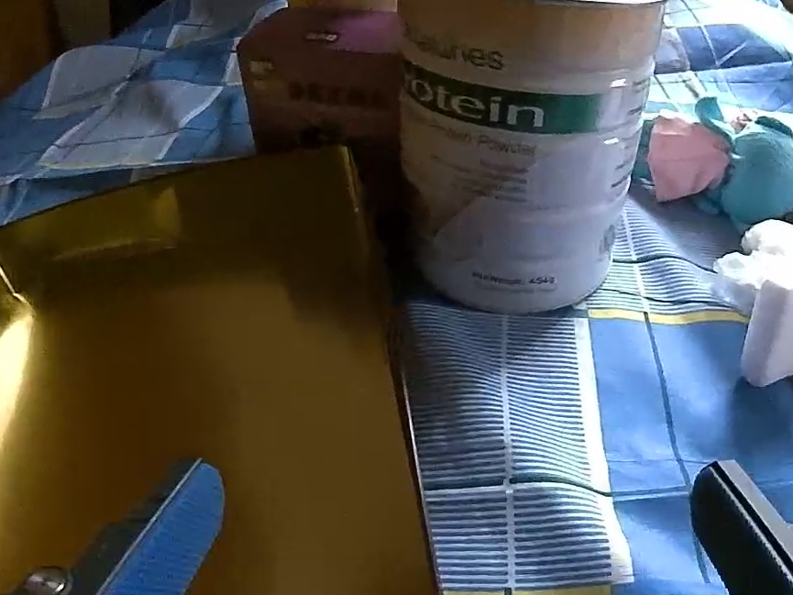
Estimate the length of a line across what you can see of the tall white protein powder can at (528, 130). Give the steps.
Physical size ≈ 11.2 cm
Opposite edges: (401, 130), (640, 130)
Size in pixels = 640 - 401 = 239 px
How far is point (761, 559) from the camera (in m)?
0.076
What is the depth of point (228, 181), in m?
0.315
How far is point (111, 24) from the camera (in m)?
0.947
